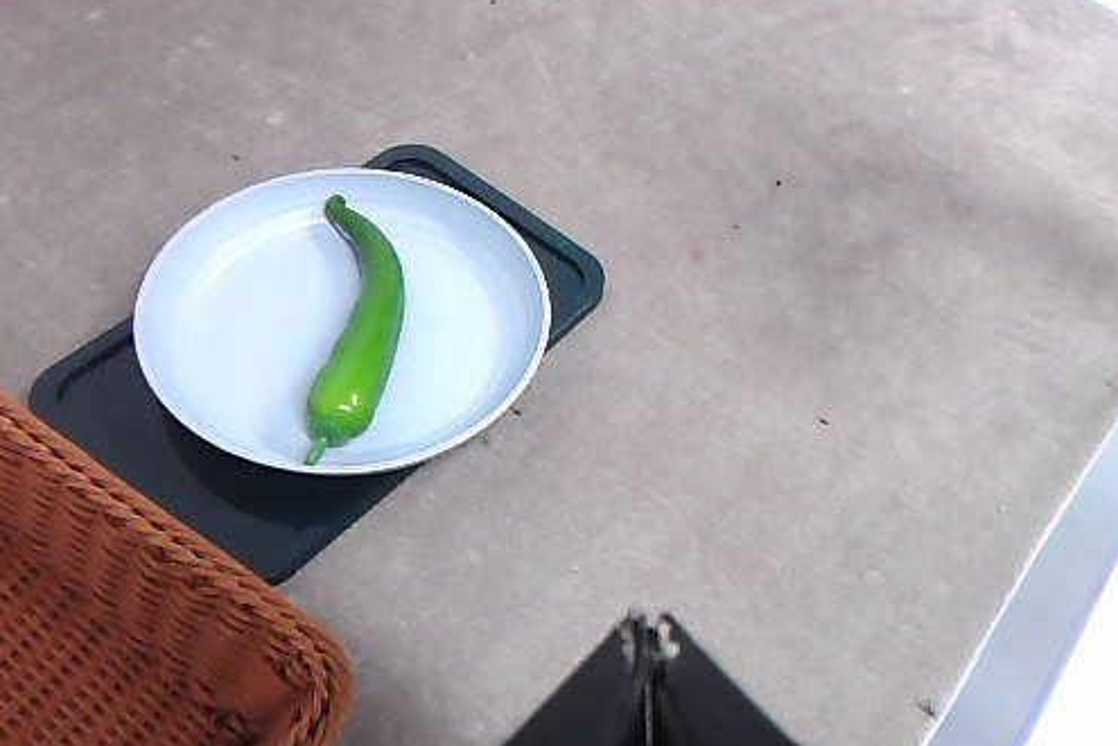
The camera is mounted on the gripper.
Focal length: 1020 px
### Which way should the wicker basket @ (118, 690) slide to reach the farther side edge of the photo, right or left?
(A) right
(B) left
(A) right

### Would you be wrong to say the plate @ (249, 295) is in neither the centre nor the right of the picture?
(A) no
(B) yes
(A) no

